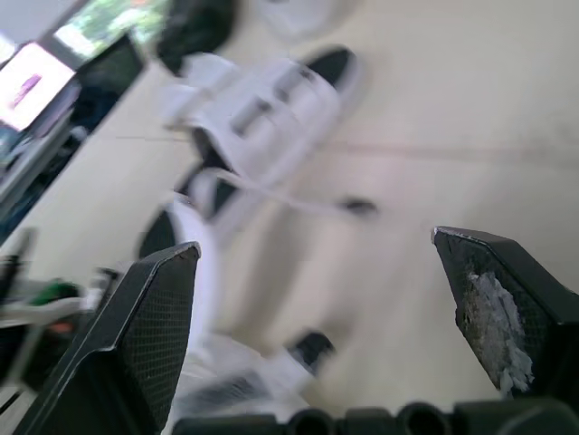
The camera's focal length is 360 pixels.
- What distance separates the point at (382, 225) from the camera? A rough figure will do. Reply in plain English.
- The distance from the camera to the point at (382, 225) is 8 inches.
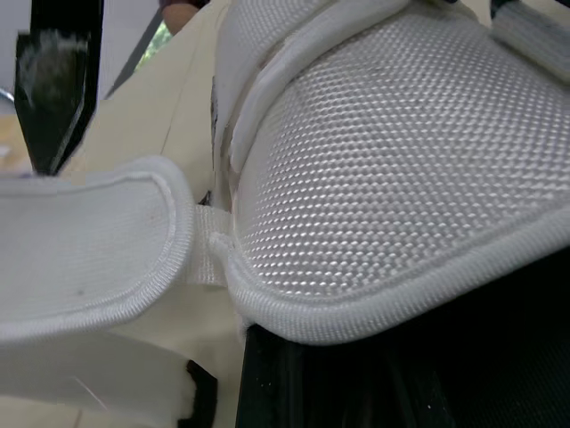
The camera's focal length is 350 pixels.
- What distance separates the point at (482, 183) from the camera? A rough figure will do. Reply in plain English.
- The distance from the camera to the point at (482, 183) is 2 inches.
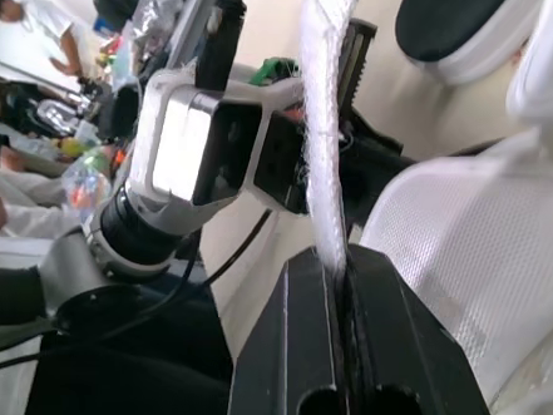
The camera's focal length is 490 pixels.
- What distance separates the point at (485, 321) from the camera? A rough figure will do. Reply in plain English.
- The distance from the camera to the point at (485, 321) is 5 inches.
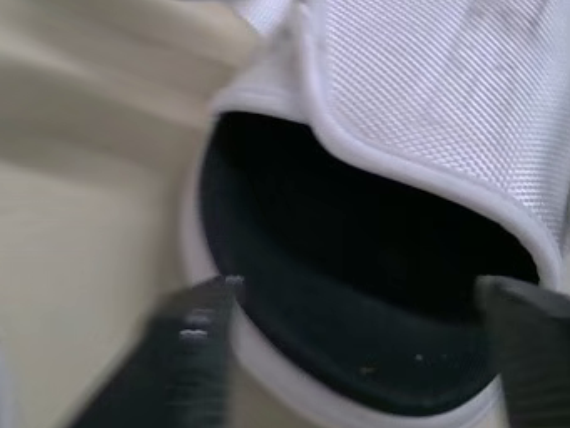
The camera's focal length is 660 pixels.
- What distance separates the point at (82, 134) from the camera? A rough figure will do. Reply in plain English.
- The distance from the camera to the point at (82, 134) is 8 inches.
